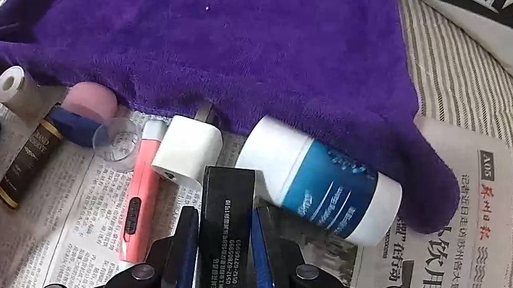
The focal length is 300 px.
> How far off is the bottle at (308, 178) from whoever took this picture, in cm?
About 11.7 cm.
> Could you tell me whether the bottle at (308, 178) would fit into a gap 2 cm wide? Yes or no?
No.
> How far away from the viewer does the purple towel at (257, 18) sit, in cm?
About 20.3 cm.
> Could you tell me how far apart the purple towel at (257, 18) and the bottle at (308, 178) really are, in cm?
About 13.6 cm.
